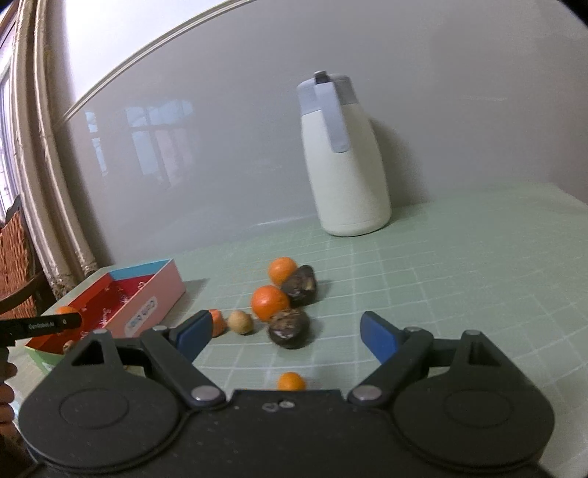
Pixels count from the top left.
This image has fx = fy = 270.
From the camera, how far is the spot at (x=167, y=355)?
The spot at (x=167, y=355) sits about 7.3 cm away.

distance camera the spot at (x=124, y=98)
Roughly 55.0 cm.

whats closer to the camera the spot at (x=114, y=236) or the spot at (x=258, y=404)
The spot at (x=258, y=404) is closer.

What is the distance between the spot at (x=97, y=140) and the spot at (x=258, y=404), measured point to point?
They're about 87.3 cm apart.

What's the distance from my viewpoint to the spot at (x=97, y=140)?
About 61.6 cm.

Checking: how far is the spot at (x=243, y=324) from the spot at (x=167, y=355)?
The distance is about 20.2 cm.

